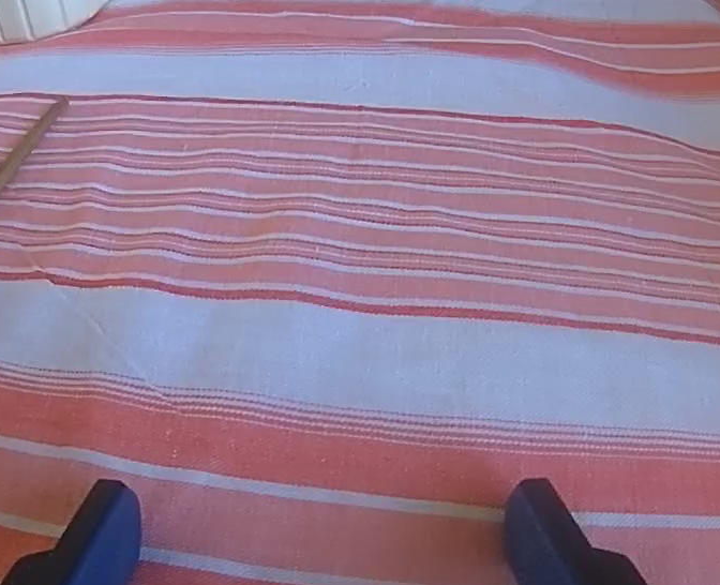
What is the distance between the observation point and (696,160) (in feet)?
0.620

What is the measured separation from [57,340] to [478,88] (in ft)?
0.496

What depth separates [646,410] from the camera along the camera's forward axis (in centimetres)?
13.3

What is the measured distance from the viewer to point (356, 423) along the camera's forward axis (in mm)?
131

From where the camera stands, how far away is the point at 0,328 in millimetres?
143

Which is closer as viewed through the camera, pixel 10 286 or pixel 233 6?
pixel 10 286

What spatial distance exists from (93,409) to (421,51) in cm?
16.5

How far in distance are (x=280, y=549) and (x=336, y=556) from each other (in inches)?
0.41

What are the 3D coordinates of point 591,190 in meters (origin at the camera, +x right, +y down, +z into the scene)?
(0.066, -0.029, 0.178)

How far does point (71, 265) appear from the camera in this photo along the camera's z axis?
0.513 ft

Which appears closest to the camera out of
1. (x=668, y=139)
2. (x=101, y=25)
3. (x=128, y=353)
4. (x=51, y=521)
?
(x=51, y=521)

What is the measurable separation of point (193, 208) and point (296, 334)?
51mm

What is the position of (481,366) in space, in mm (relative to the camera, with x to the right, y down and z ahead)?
(26, 16, 140)

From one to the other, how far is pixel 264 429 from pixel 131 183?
0.288ft

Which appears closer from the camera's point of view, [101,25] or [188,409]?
[188,409]

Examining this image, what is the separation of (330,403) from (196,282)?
4.6cm

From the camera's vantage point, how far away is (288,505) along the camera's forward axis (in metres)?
0.119

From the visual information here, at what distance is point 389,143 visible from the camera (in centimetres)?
19.0

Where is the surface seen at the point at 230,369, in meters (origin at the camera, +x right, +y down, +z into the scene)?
(-0.027, 0.016, 0.138)

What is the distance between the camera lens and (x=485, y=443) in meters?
0.128

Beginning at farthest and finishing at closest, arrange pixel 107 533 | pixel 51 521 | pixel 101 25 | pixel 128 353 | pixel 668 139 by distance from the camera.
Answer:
1. pixel 101 25
2. pixel 668 139
3. pixel 128 353
4. pixel 51 521
5. pixel 107 533

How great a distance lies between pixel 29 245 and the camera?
161 millimetres
